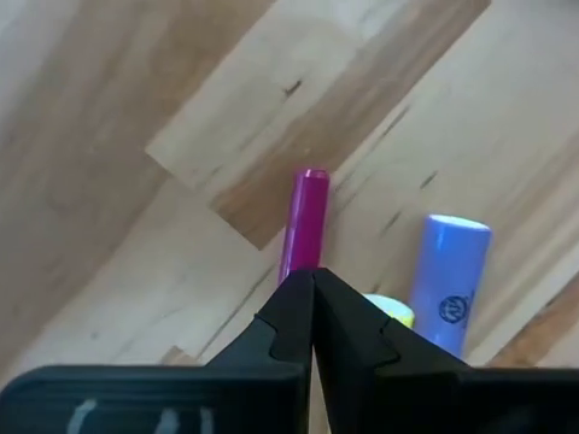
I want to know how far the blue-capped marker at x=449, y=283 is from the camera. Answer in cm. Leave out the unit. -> 11.4
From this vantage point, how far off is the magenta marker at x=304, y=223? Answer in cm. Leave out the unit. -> 11.1
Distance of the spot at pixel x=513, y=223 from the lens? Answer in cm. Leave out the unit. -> 12.7
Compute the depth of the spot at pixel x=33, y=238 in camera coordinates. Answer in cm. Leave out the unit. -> 10.7
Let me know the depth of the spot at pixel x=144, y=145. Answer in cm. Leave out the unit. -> 10.6
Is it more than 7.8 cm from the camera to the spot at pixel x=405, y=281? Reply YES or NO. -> YES
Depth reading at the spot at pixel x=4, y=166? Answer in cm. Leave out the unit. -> 10.2
